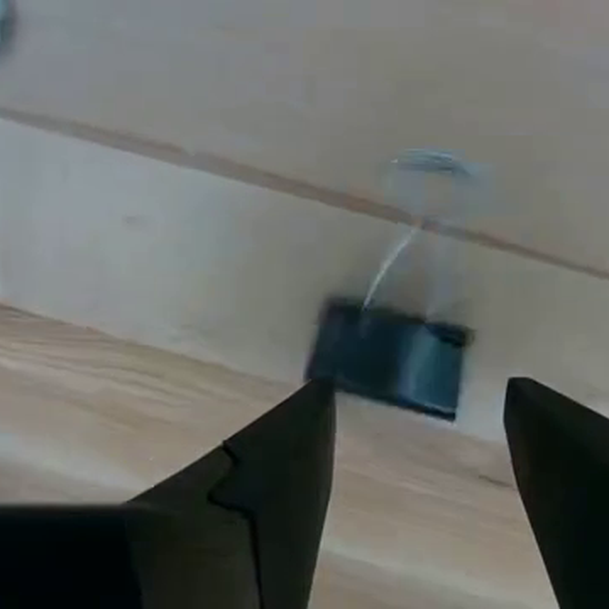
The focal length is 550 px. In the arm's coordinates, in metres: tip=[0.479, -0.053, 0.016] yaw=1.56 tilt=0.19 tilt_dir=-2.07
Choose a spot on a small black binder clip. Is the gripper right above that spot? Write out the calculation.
Small black binder clip: pixel (388, 359)
Where the gripper would land: (428, 387)
Error right in the image ≈ -0.009 m
Error up in the image ≈ 0.006 m
Image right, in the arm's axes = (cos(yaw), sin(yaw)) = (cos(1.56), sin(1.56)) = (0.011, 1.000)
Image up, in the arm's axes = (-sin(yaw), cos(yaw)) = (-1.000, 0.011)
Move = error right × image right + error up × image up = -0.009 × (0.011, 1.000) + 0.006 × (-1.000, 0.011) = (-0.006, -0.009) m
Goal = tip + move = (0.479, -0.053) + (-0.006, -0.009) = (0.473, -0.062) m
Length of the move = √((-0.006)² + (-0.009)²) = 0.011 m
Lined up (within 0.02 m)? 0.011 < 0.02, so yes
